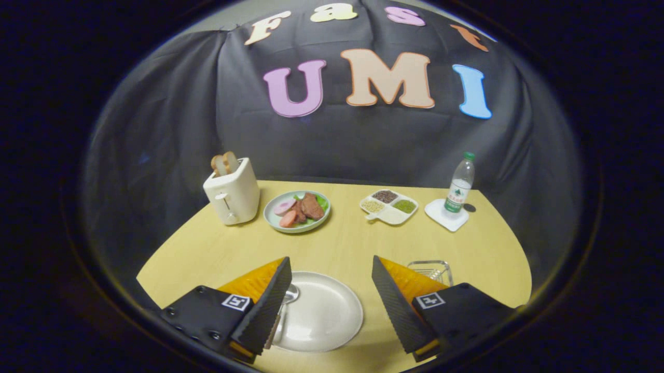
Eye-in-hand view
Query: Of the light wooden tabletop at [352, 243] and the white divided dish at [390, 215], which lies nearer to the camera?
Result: The light wooden tabletop.
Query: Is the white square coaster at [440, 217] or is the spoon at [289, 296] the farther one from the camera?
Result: The white square coaster.
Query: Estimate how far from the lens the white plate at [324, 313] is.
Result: 22.6cm.
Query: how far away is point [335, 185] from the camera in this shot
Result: 68.1cm.
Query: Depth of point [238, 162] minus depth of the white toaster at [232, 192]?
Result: 12.4cm.
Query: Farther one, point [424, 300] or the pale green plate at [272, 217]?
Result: The pale green plate at [272, 217].
